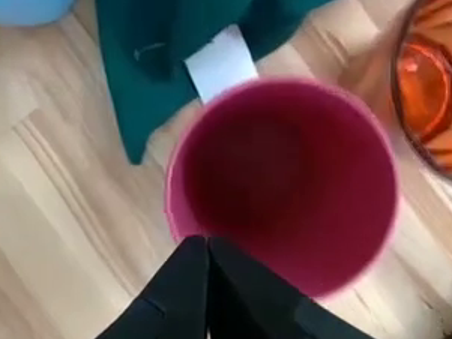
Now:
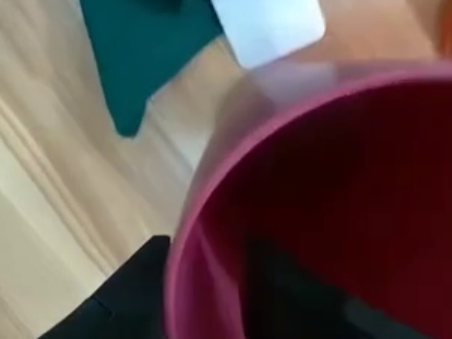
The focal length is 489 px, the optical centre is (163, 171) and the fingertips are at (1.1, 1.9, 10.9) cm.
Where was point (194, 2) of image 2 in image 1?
[179, 74]
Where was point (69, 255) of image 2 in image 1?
[87, 259]
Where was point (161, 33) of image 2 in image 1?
[158, 94]
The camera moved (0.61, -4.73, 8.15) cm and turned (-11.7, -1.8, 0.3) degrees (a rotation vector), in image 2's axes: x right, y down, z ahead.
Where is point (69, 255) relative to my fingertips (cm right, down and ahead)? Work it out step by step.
Match in image 1: (87, 259)
Lens distortion: small
Without the rotation = (87, 259) rotated by (11.7, 1.8, -0.3) degrees = (104, 158)
Disparity in y = 158 - 255 = -97 px
Pixels from centre = 158 - 171 = -13 px
Depth = (focal length * move down - pixels from centre * move ahead) / disparity = (489 * (-4.73) - (-13) * 8.15) / (-97) = (-2312.97 - (-105.95)) / (-97) = -2207.02 / (-97) = 22.8 cm
Right of the camera = (x - centre x) * depth / focal length = (69 - 163) * 22.8 / 489 = -4.4 cm
Down from the camera = (y - centre y) * depth / focal length = (255 - 171) * 22.8 / 489 = 3.9 cm
From the fingertips = (right, down, depth) - fingertips = (-4.4, 3.9, 22.8) - (1.1, 1.9, 10.9) = (-5.5, 2.0, 11.9) cm
Would closing now pinch that exact spot? no
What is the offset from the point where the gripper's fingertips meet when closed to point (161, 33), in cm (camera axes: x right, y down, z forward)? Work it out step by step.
Match in image 1: (158, 94)
Lens distortion: small
Without the rotation = (158, 94) rotated by (11.7, 1.8, -0.3) degrees = (173, -13)
Disparity in y = -13 - 33 = -46 px
Pixels from centre = -13 - 171 = -184 px
Depth = (focal length * move down - pixels from centre * move ahead) / disparity = (489 * (-4.73) - (-184) * 8.15) / (-46) = (-2312.97 - (-1499.6)) / (-46) = -813.37 / (-46) = 17.7 cm
Right of the camera = (x - centre x) * depth / focal length = (161 - 163) * 17.7 / 489 = -0.1 cm
Down from the camera = (y - centre y) * depth / focal length = (33 - 171) * 17.7 / 489 = -5.0 cm
From the fingertips = (right, down, depth) - fingertips = (-0.1, -5.0, 17.7) - (1.1, 1.9, 10.9) = (-1.2, -6.9, 6.8) cm
Would closing now pinch that exact spot? no
